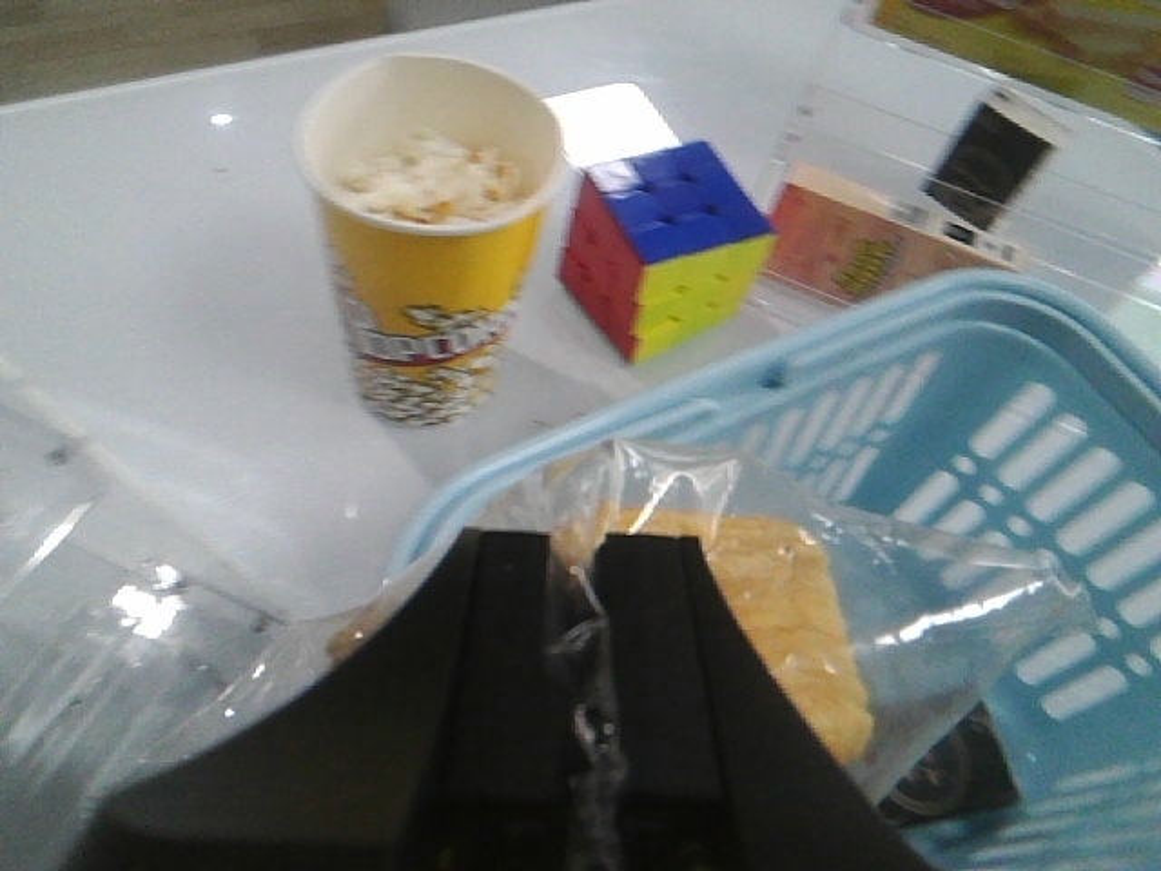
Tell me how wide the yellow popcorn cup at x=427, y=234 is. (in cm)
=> 10.3 centimetres.
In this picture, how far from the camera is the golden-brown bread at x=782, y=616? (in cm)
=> 14.2 centimetres.
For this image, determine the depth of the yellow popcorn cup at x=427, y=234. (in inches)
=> 14.5 inches.
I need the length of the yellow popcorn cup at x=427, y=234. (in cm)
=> 18.3 centimetres.
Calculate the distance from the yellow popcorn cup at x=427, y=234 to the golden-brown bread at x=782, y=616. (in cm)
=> 26.6 centimetres.
